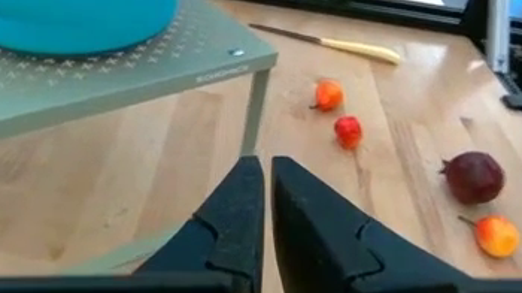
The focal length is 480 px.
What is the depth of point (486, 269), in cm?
38.3
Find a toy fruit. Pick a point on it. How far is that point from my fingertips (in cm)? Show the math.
Where the fingertips would meet: pixel (263, 172), depth ~ 11.0 cm
Toy fruit: pixel (475, 172), depth ~ 43.1 cm
Ahead = object depth - fingertip depth = 43.1 - 11.0 = 32.1 cm
Right of the fingertips ~ 22.1 cm
Down from the fingertips ~ 5.7 cm
Total distance = sqrt(ahead**2 + right**2 + down**2) = sqrt(32.1**2 + 22.1**2 + 5.7**2) = 39.4 cm
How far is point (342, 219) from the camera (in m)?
0.074
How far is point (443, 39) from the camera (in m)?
0.765
